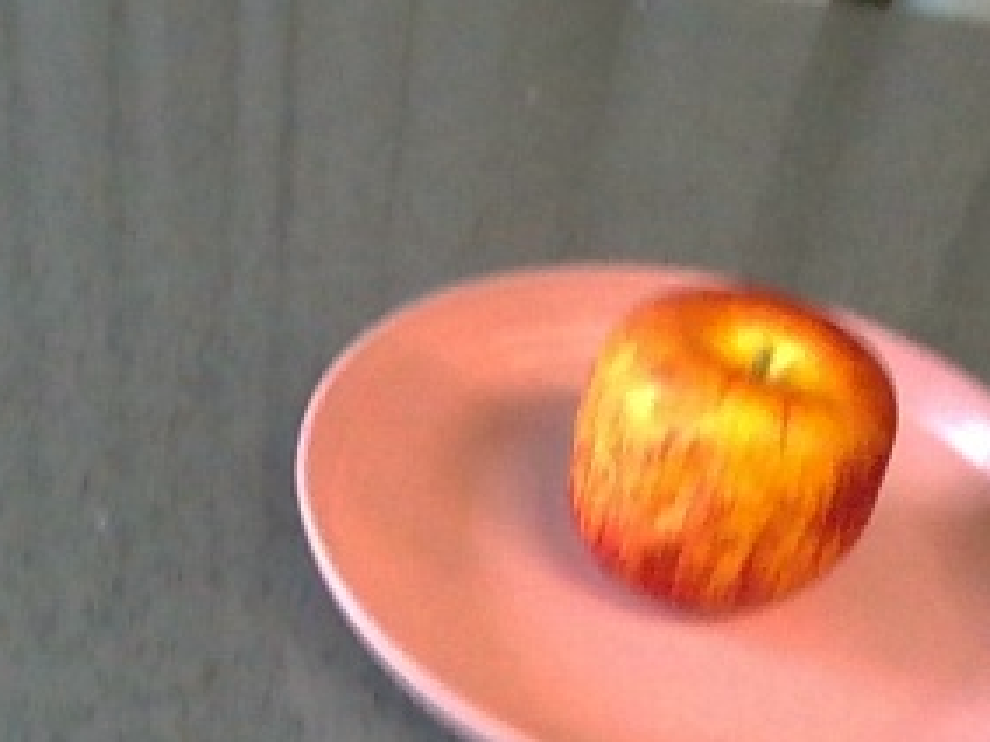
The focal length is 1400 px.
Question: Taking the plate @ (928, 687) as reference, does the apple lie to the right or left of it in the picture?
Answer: left

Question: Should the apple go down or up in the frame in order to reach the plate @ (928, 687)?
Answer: down

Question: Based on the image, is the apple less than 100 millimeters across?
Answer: yes

